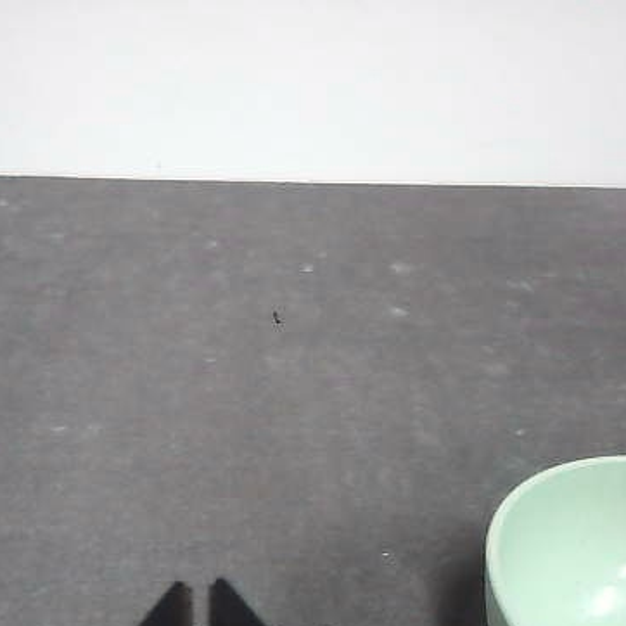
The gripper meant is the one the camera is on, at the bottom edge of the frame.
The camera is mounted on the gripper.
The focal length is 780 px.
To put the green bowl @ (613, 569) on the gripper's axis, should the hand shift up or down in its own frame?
down
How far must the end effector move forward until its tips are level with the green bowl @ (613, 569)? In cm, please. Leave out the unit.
12.9
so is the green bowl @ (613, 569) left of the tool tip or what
no
